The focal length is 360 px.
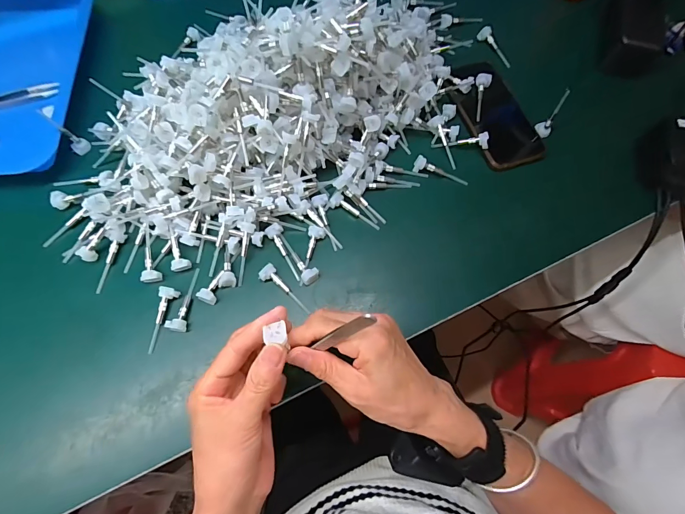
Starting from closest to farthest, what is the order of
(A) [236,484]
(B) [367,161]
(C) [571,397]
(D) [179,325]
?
(A) [236,484] → (D) [179,325] → (B) [367,161] → (C) [571,397]

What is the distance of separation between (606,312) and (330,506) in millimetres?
572

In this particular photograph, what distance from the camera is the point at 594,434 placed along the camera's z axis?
0.584m

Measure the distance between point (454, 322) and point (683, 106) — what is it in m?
0.699

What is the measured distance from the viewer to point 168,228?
0.372 metres

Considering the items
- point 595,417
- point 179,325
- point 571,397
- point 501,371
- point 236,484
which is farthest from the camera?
point 501,371

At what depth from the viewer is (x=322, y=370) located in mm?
264

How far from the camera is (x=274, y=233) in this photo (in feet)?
1.258

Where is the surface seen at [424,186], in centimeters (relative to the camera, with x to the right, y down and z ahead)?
(9.7, -8.4, 42.1)

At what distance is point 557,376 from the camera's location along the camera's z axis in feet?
2.797

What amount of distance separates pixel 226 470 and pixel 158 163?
29.0 cm

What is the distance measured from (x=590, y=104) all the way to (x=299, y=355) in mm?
519

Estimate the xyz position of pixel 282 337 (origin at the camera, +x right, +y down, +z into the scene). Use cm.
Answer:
(-4.3, 5.8, 25.4)

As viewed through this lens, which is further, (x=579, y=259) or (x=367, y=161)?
(x=579, y=259)

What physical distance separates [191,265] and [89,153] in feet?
0.680

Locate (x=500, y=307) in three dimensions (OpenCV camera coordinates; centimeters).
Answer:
(39.3, 12.5, 88.2)

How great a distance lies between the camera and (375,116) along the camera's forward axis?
39.8 cm

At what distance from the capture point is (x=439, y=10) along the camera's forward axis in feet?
1.730

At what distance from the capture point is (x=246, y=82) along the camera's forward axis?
13.63 inches

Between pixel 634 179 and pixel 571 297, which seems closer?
pixel 634 179

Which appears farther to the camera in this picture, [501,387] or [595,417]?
[501,387]

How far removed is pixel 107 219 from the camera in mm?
377

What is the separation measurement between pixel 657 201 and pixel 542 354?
58.7cm
